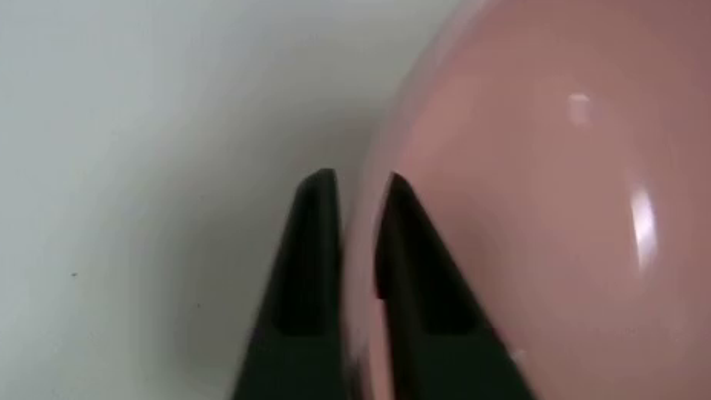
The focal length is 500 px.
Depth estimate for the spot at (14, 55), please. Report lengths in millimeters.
163 mm

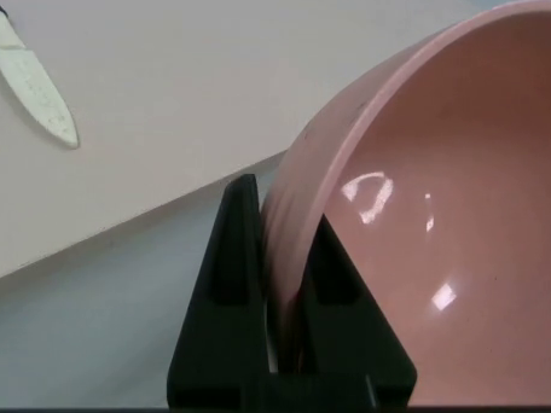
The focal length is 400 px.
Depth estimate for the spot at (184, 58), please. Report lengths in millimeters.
348 mm

